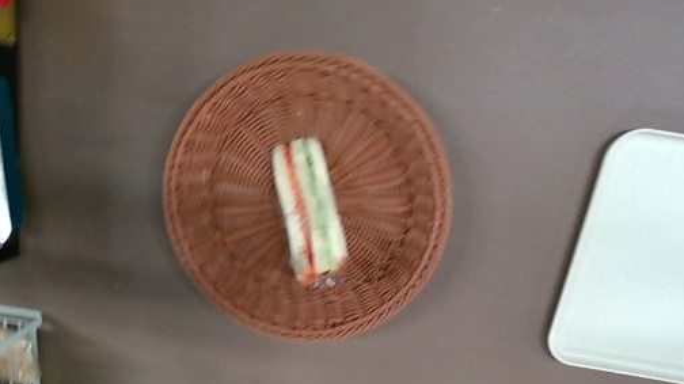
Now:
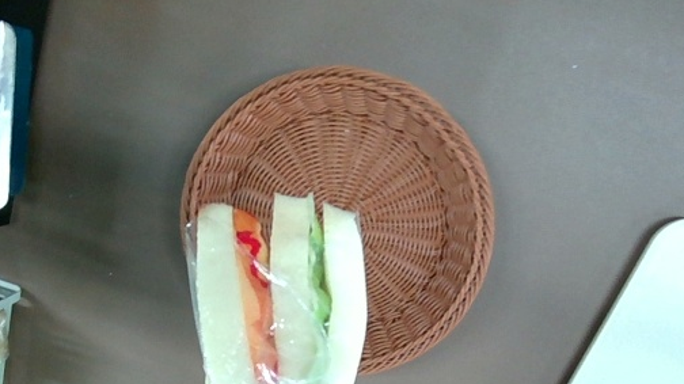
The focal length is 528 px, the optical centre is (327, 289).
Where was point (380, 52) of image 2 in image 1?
[316, 33]
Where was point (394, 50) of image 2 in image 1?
[328, 29]
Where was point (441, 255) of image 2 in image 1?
[410, 210]
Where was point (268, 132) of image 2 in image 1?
[229, 127]
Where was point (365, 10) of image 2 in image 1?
out of view
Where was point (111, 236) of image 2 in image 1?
[111, 251]
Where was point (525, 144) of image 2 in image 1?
[467, 91]
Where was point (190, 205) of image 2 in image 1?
[172, 207]
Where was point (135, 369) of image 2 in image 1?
[155, 370]
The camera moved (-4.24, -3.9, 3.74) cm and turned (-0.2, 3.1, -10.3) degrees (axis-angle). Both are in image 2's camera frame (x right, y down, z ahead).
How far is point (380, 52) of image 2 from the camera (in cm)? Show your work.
Match in image 1: (316, 33)
Lens distortion: small
With the camera's turn undone = (316, 33) rotated by (0.2, -3.1, 10.3) degrees = (334, 30)
Shift in x = 334 - 380 = -46 px
Pixels from centre = 334 - 327 = 7 px
Depth = (focal length * move right - pixels from centre * move ahead) / shift = (528 * (-4.24) - 7 * 3.74) / (-46) = (-2238.72 - 26.18) / (-46) = -2264.9 / (-46) = 49.2 cm
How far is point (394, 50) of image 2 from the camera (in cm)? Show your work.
Match in image 1: (328, 29)
Lens distortion: small
With the camera's turn undone = (328, 29) rotated by (0.2, -3.1, 10.3) degrees = (346, 29)
Shift in x = 346 - 394 = -48 px
Pixels from centre = 346 - 327 = 19 px
Depth = (focal length * move right - pixels from centre * move ahead) / shift = (528 * (-4.24) - 19 * 3.74) / (-48) = (-2238.72 - 71.06) / (-48) = -2309.78 / (-48) = 48.1 cm
